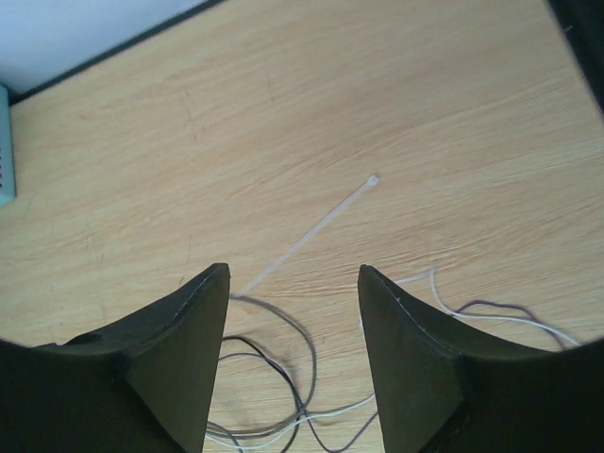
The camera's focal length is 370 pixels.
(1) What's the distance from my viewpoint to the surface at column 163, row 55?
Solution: 18.5 in
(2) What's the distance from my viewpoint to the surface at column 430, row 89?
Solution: 13.7 in
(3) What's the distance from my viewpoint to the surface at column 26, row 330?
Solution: 17.9 in
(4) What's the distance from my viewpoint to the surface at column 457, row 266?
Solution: 12.2 in
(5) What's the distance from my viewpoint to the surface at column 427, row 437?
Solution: 2.9 in
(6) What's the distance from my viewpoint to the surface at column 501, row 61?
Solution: 13.0 in
